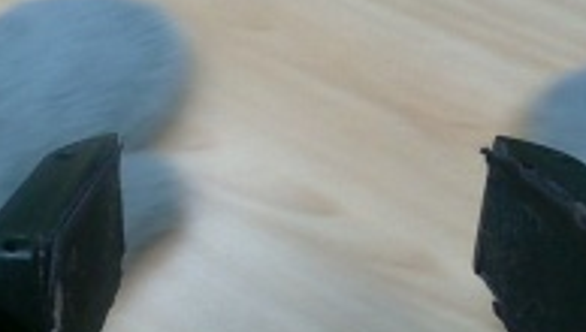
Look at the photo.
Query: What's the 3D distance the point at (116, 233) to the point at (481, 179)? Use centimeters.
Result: 17.6 centimeters
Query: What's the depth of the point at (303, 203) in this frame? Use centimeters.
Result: 22.7 centimeters
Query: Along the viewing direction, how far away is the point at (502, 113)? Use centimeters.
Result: 26.3 centimeters
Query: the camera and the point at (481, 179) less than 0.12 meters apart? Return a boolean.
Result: false
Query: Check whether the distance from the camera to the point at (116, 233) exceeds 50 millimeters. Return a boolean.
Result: true
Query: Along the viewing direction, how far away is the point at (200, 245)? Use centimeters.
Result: 21.3 centimeters
